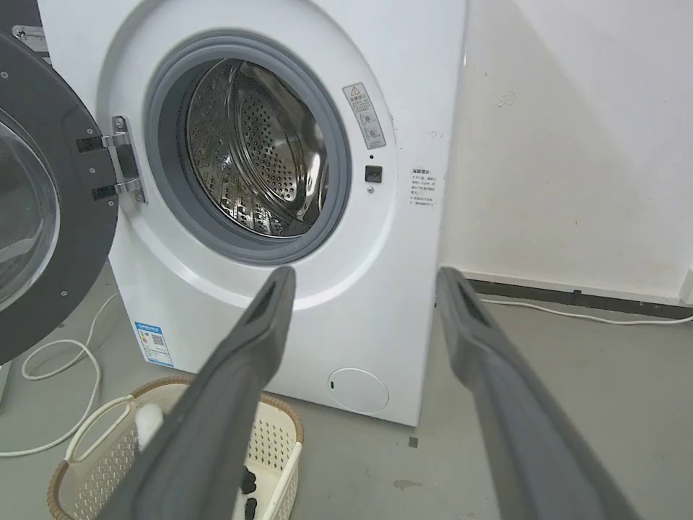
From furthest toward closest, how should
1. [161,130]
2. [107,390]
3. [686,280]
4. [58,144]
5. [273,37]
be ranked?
1. [686,280]
2. [107,390]
3. [161,130]
4. [58,144]
5. [273,37]

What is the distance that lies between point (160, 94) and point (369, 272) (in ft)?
1.305

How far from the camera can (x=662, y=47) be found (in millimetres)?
687

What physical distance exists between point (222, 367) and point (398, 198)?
0.402 m

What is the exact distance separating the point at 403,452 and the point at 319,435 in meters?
0.157

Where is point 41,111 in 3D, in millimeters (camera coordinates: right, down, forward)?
(-395, -192, 452)

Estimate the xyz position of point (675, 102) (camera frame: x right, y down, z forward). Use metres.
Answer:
(0.718, -0.343, 0.722)

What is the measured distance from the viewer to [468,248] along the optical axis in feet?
3.296

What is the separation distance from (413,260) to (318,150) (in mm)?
474

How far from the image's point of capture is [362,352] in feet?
1.930

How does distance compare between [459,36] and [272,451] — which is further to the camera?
[272,451]

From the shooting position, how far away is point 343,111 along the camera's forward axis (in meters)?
0.443

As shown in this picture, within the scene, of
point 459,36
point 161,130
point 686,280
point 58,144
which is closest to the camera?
point 459,36

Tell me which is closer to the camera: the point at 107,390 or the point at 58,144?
the point at 58,144

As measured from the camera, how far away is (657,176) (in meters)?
0.793

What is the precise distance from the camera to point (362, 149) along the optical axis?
45.7cm

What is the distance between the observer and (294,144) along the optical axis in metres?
0.863

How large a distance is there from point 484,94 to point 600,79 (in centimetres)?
24.6

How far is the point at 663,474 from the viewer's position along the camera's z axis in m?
0.562

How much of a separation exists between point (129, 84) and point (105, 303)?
0.760 meters

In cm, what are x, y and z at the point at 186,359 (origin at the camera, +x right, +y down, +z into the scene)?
(-33.0, 20.5, 74.1)

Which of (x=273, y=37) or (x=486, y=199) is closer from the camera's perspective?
(x=273, y=37)

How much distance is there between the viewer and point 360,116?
0.440 meters
